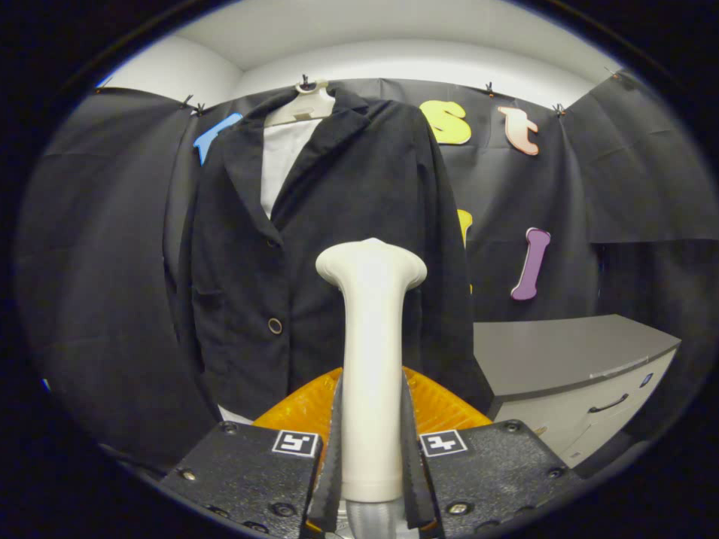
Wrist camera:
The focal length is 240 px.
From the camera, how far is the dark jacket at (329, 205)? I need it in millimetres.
303 mm
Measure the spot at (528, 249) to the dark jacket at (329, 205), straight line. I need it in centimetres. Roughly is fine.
75 cm
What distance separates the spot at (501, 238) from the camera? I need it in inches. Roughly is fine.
28 in
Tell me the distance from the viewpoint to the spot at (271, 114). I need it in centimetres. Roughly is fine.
34 cm
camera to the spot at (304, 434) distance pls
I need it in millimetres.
63 mm
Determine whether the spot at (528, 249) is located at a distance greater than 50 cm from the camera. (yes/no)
Yes
